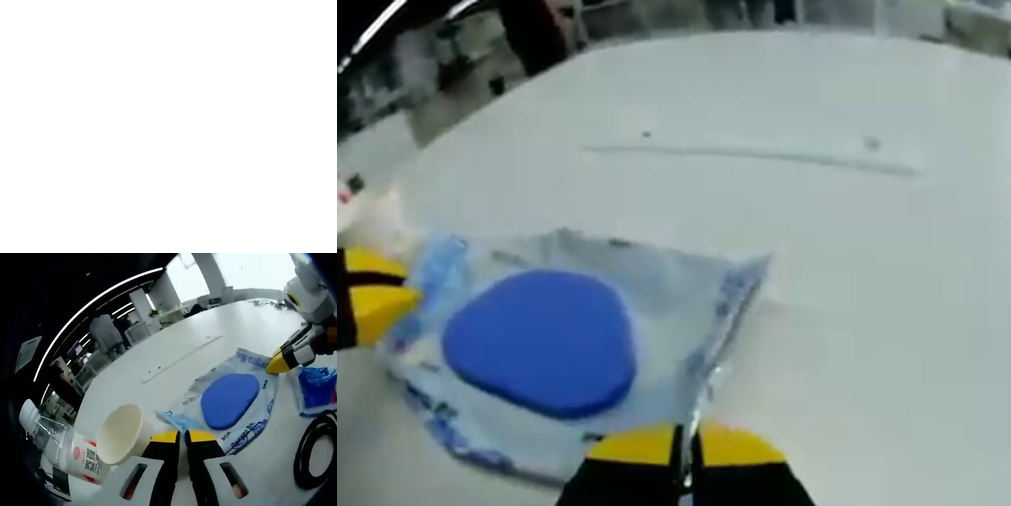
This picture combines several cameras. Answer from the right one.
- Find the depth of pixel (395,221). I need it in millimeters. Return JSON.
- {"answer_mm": 184}
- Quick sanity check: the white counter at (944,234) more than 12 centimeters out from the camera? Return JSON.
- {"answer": true}
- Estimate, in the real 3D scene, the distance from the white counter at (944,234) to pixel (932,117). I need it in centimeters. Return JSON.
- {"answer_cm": 19.1}
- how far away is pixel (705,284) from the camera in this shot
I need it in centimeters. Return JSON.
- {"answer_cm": 17.0}
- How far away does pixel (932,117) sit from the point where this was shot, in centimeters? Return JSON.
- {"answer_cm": 28.2}
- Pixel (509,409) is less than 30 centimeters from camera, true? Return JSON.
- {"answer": true}
